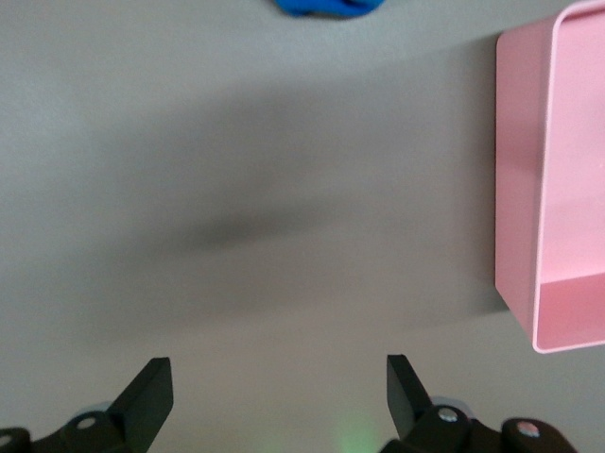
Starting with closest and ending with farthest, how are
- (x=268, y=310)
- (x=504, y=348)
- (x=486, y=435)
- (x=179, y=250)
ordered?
(x=486, y=435) < (x=179, y=250) < (x=268, y=310) < (x=504, y=348)

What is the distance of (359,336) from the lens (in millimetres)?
496

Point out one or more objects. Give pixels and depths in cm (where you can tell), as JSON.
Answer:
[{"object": "pink bin", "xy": [558, 189], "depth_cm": 41.0}, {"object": "blue cloth", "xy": [332, 7]}]

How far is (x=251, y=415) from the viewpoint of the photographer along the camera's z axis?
557mm

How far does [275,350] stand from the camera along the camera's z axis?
0.504 metres

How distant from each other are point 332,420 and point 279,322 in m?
0.206

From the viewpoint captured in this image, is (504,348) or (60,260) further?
(504,348)

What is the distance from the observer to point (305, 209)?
1.371ft

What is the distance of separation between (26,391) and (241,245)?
1.336 feet

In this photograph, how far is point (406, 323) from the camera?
0.487 meters

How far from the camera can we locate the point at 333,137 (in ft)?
1.262

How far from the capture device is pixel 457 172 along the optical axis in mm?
401

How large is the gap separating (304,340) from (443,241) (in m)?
0.224

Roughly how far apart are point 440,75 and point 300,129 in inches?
5.90

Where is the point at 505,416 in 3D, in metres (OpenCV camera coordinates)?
(0.314, 0.296, 0.567)

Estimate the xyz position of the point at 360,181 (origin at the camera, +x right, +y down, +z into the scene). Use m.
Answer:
(0.062, -0.051, 0.405)

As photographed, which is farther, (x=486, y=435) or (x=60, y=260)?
(x=60, y=260)

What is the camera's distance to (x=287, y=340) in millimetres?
496
